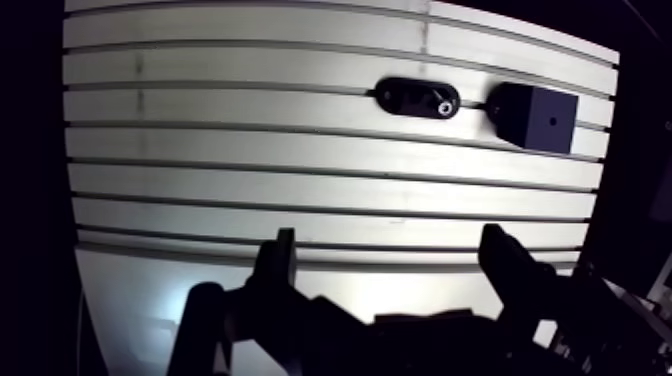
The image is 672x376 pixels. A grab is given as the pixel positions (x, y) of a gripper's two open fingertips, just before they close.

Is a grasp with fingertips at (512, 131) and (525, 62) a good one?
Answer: No

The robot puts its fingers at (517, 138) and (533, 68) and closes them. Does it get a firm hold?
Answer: No

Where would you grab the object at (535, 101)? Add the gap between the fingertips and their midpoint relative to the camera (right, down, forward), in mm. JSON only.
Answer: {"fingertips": [[527, 152], [537, 81]], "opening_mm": 90, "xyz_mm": [261, -93, 416]}

